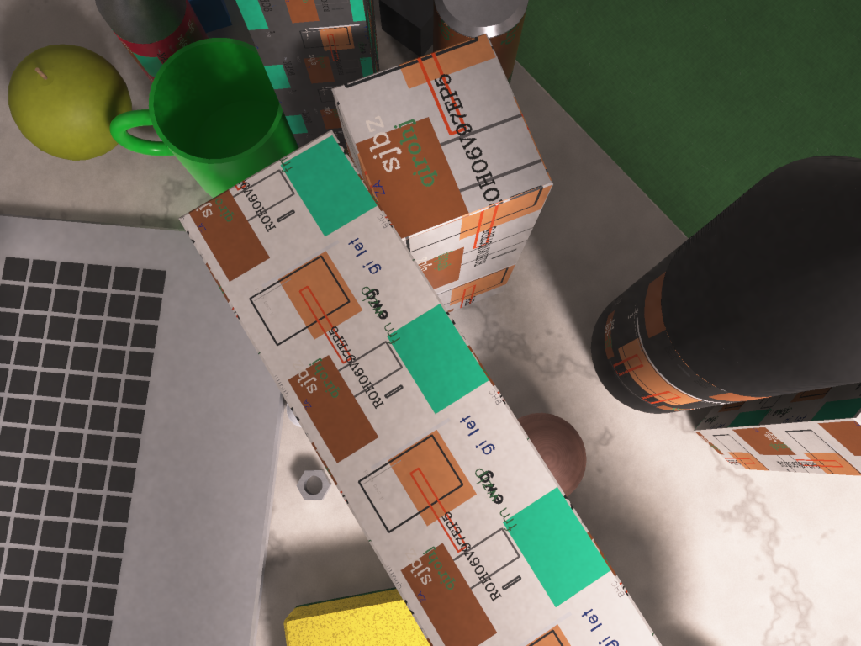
- the depth at the box at x=449, y=165?
Options: 30.6 cm | 65.5 cm
- 30.6 cm
- Determine whether the point at x=703, y=389 is positioned at a distance of less than 50 cm from the camera.
Options: Yes | No
- Yes
- Which is closer to the camera if you compare the mug at x=212, y=114 and the point at x=334, y=116?
Options: the point at x=334, y=116 | the mug at x=212, y=114
- the point at x=334, y=116
